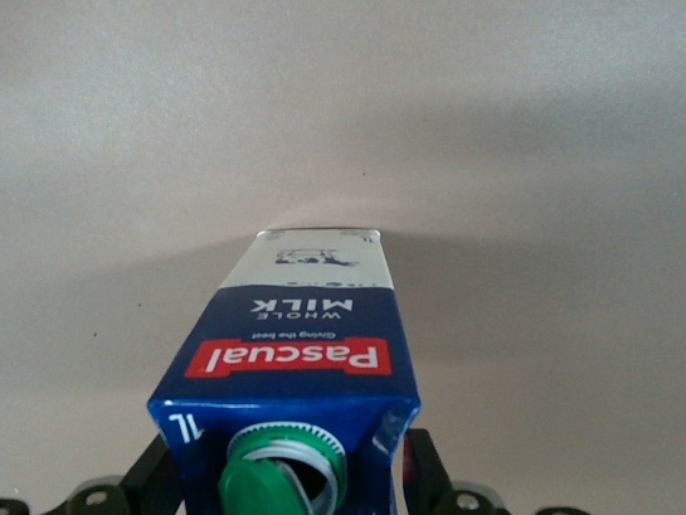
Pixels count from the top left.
- I want to know how far pixel column 283, row 453 is from the camera.
- 0.113 m.
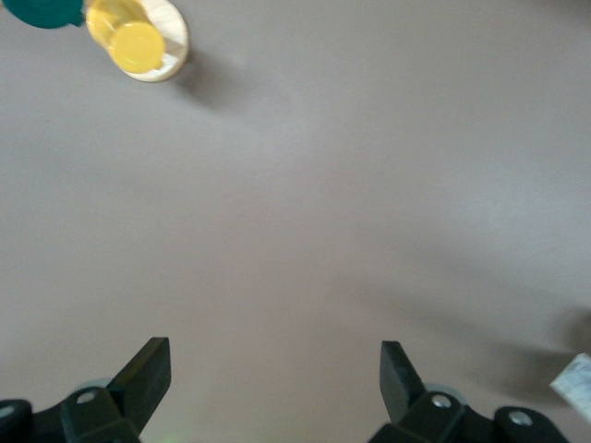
- I want to know how far pixel column 365, row 351 is from the camera.
- 0.612 m.
